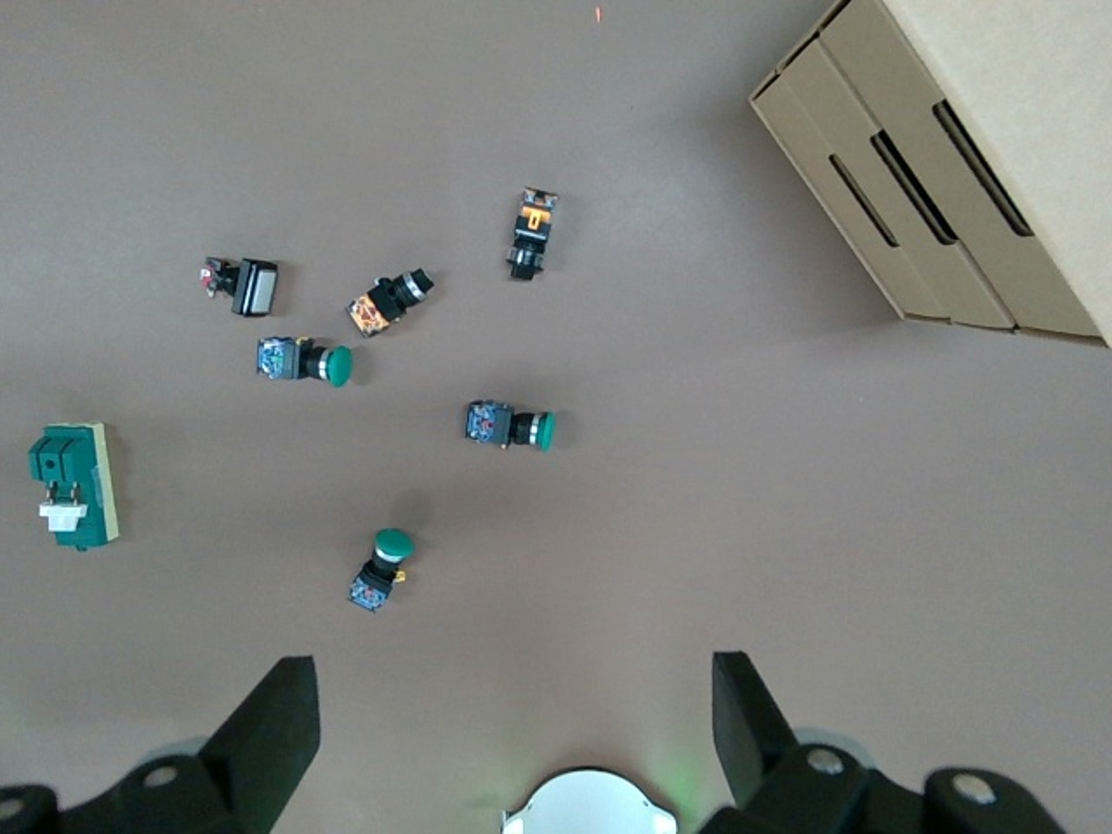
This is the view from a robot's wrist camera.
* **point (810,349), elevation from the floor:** 0.0 cm
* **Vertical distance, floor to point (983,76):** 25.1 cm
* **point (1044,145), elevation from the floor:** 25.0 cm
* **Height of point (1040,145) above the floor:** 25.0 cm
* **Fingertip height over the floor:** 47.7 cm
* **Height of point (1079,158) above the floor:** 25.0 cm
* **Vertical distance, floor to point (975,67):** 25.1 cm
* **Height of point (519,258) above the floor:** 2.9 cm
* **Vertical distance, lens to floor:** 62.4 cm
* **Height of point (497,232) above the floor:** 0.0 cm
